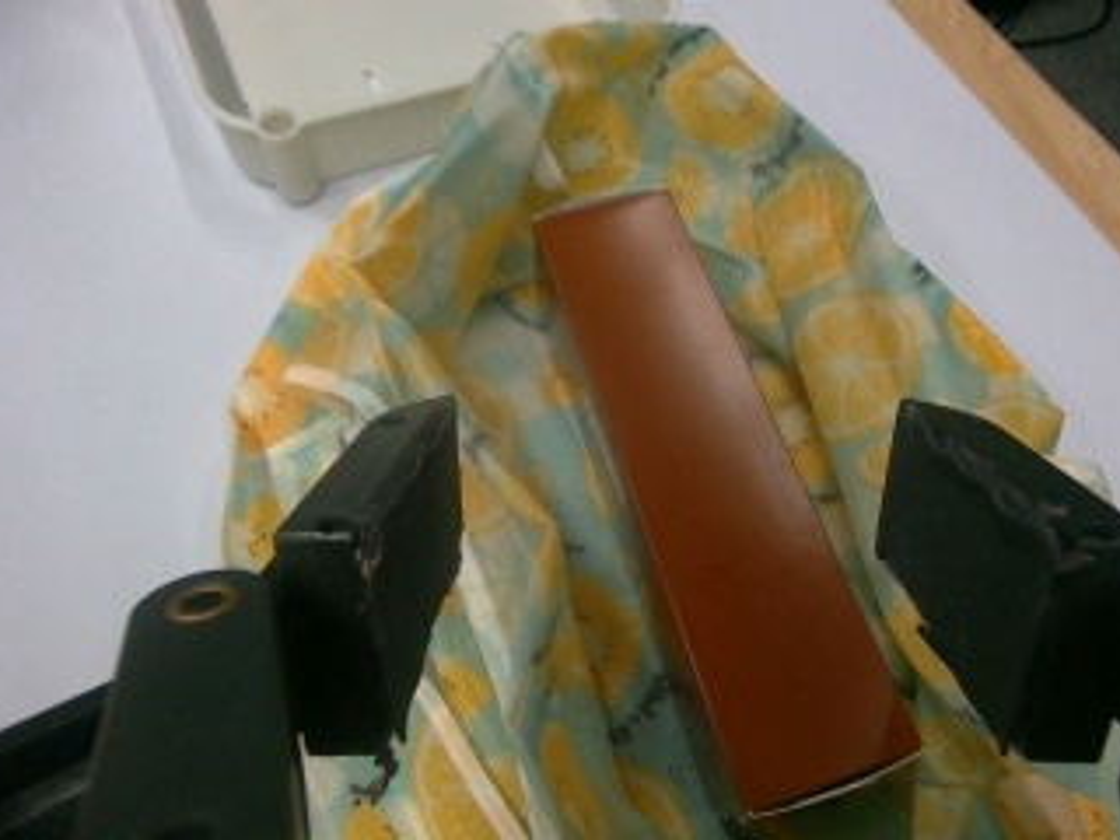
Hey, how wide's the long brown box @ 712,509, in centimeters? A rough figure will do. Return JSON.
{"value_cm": 5}
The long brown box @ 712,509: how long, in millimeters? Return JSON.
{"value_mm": 183}
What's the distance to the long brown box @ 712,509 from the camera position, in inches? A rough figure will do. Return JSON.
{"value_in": 8}
